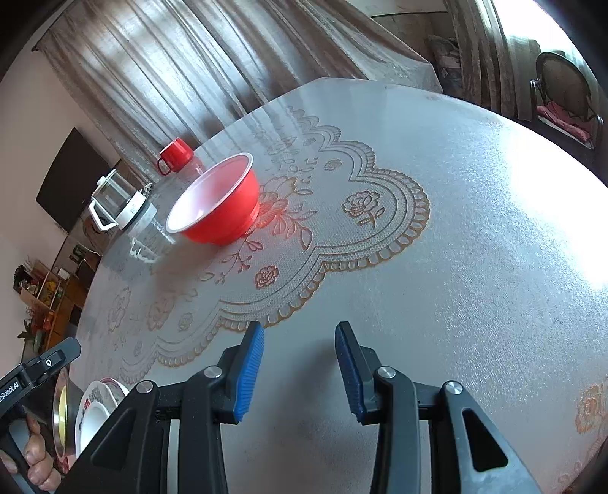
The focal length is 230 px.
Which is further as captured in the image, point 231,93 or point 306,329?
point 231,93

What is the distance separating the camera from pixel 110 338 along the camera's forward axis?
0.874 ft

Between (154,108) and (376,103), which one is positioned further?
(154,108)

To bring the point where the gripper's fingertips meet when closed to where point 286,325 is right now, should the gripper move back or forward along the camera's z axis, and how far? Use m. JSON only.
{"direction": "forward", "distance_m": 0.022}

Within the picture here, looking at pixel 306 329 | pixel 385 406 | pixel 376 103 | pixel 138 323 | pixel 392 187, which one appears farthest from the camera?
pixel 376 103

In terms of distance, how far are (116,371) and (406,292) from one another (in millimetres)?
339

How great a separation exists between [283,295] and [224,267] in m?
0.081

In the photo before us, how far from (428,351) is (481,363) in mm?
32

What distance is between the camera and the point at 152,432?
0.155 feet

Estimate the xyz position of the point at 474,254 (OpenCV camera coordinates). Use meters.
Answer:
(0.110, -0.007, 0.116)

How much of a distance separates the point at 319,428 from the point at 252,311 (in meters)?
0.097

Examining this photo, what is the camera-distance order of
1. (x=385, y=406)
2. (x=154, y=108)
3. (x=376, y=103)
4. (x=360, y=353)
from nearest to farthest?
(x=385, y=406) < (x=360, y=353) < (x=376, y=103) < (x=154, y=108)

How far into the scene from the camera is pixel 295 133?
1.101ft

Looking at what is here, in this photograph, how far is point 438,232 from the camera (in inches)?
5.38

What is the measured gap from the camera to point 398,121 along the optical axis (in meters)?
0.236

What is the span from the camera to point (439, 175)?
0.531 ft

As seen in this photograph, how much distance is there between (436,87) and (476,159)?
185.0 centimetres

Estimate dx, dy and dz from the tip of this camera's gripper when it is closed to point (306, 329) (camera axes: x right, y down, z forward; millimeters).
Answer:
(4, 3, 13)

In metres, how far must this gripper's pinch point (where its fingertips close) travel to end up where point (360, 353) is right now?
0.045

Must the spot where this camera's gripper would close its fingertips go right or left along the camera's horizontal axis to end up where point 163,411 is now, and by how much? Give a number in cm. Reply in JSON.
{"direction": "left", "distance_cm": 4.7}

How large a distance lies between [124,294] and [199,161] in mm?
387

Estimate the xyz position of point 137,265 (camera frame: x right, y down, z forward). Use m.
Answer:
(-0.287, -0.001, 0.347)

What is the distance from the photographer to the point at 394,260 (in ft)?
0.463

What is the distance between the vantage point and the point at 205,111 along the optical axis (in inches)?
53.06

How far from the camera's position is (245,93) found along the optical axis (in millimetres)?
1340

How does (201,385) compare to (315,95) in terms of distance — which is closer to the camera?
(201,385)

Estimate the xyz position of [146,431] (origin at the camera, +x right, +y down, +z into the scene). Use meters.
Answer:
(-0.044, 0.048, 0.044)
